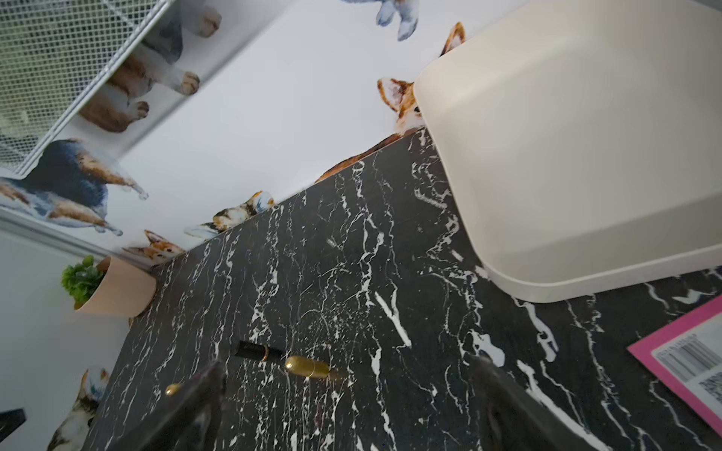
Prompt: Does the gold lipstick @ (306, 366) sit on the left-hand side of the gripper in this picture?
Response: Yes.

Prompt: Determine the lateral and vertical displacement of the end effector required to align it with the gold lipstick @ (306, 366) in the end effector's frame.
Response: Shift 0.05 m to the left and 0.19 m down.

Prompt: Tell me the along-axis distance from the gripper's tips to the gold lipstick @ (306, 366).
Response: Close to 0.14 m.

